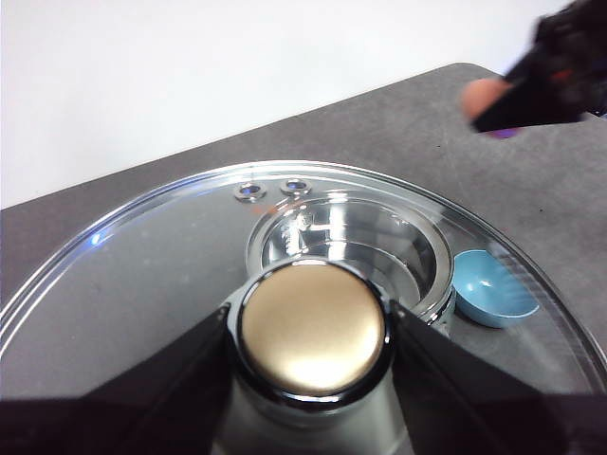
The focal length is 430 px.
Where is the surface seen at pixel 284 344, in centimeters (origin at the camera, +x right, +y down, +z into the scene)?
(-0.6, 2.7, 9.9)

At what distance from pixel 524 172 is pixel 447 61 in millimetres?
504

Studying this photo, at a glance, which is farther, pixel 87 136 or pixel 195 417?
pixel 87 136

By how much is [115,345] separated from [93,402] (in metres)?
0.15

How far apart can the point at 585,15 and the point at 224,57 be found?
67.6cm

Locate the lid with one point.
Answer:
[143, 276]

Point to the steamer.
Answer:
(351, 245)

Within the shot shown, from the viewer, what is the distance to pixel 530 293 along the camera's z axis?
0.18 m

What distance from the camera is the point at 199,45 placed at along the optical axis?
79.7 centimetres

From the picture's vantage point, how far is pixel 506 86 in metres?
0.34

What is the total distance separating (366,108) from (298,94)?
16.4 centimetres

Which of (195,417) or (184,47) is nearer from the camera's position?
(195,417)

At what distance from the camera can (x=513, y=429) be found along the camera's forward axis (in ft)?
0.20

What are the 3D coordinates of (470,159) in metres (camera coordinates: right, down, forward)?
(0.313, -0.134, 0.844)

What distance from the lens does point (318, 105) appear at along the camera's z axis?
1.03 metres

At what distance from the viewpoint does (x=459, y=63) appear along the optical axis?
3.863 ft

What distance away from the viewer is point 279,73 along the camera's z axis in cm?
92.1

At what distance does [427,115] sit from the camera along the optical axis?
97.5cm

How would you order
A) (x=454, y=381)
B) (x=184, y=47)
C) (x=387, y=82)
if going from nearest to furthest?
(x=454, y=381) < (x=184, y=47) < (x=387, y=82)
